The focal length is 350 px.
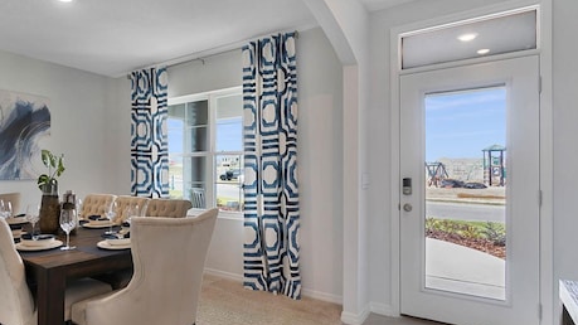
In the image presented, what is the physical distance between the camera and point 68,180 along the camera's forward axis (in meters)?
4.09

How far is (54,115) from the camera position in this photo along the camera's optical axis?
397cm

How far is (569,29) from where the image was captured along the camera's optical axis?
2443mm

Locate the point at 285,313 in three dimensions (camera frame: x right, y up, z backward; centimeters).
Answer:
(-4, -125, -287)

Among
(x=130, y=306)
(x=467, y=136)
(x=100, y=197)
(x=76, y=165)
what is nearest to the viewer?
(x=130, y=306)

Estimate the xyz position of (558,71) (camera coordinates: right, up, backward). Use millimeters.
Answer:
(1699, 577, -2462)

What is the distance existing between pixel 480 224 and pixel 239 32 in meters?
2.58

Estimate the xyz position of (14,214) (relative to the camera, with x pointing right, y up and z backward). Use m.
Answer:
(-2.55, -0.48, -2.99)

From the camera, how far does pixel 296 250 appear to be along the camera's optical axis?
324 cm

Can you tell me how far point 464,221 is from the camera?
272cm

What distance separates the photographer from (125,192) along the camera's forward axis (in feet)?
14.8

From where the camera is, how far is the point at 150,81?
4174 mm

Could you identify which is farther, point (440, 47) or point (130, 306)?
point (440, 47)

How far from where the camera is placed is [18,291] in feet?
4.96

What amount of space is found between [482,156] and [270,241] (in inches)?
73.0

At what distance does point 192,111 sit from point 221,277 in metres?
1.97

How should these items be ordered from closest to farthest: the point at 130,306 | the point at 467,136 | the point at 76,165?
the point at 130,306 < the point at 467,136 < the point at 76,165

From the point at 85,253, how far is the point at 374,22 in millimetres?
2728

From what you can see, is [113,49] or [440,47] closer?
[440,47]

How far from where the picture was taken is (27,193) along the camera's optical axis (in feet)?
12.0

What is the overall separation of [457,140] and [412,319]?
4.64 ft

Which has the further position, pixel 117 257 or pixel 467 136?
pixel 467 136

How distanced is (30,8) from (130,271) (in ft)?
7.45
